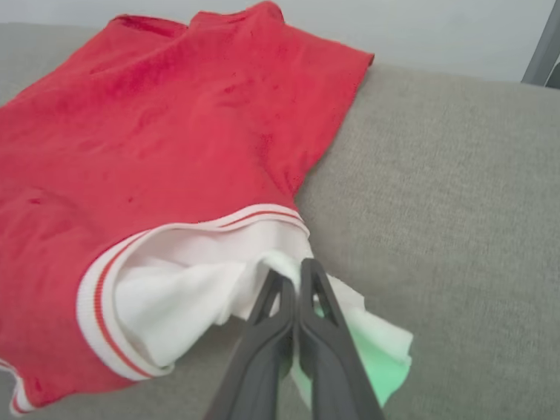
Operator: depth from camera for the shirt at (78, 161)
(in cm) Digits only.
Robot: 27.7
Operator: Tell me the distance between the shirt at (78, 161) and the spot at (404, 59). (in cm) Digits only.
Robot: 45.0
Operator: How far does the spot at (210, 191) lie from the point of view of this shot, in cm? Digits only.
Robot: 24.3
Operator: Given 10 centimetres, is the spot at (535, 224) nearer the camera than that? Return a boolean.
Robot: False
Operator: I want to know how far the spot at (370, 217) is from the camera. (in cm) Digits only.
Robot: 24.7
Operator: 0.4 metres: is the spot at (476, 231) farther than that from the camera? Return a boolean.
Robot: False
